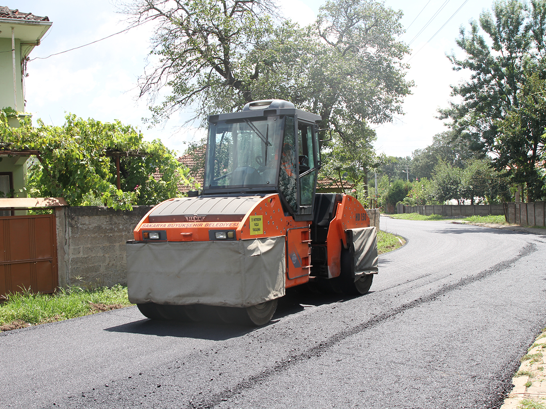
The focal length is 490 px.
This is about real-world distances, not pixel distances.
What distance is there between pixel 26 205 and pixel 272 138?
4.87 metres

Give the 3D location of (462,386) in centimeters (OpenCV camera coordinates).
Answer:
(166, 160, 427)

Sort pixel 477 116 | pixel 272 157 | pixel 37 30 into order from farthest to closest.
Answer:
pixel 477 116, pixel 37 30, pixel 272 157

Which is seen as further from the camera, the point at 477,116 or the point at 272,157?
the point at 477,116

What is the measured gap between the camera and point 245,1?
702 inches

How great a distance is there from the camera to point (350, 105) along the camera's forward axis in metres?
15.6

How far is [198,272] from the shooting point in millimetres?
6389

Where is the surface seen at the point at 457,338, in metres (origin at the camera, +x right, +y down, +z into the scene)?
(2.17, 1.58, 5.75)

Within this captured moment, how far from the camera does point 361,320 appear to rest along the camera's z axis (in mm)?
6759

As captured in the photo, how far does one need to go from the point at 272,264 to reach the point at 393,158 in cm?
1869

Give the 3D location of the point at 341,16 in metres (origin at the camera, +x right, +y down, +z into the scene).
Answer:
(2.64, -7.29, 18.87)

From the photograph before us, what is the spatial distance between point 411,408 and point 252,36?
1450 cm

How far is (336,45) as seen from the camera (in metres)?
18.5

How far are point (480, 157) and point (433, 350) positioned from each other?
31256mm

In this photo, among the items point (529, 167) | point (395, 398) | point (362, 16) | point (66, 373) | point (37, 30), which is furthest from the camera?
point (529, 167)

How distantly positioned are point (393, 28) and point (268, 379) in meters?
15.8

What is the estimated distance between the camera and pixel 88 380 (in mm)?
4668

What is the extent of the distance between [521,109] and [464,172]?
27846 millimetres

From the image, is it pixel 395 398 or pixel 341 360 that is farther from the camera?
pixel 341 360

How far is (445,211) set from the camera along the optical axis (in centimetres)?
5121

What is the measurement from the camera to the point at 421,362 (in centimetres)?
492

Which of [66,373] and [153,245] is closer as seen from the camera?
[66,373]

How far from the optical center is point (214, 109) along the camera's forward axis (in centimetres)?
1657
